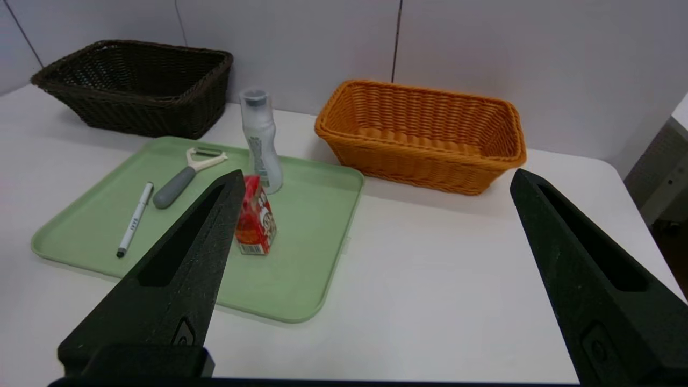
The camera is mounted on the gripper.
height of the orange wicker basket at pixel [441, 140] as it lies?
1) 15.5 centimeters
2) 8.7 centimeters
2
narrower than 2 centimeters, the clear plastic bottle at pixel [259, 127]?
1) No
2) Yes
1
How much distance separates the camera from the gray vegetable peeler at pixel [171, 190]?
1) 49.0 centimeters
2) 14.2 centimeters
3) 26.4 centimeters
1
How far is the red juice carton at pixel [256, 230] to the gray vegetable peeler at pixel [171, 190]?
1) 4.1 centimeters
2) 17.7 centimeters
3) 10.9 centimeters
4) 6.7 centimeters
2
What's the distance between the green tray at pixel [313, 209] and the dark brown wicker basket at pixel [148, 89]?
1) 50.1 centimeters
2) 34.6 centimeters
1
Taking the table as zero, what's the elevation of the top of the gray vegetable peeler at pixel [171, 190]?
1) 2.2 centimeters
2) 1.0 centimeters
1
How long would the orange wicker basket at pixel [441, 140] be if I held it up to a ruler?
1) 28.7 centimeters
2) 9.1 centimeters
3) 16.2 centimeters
1
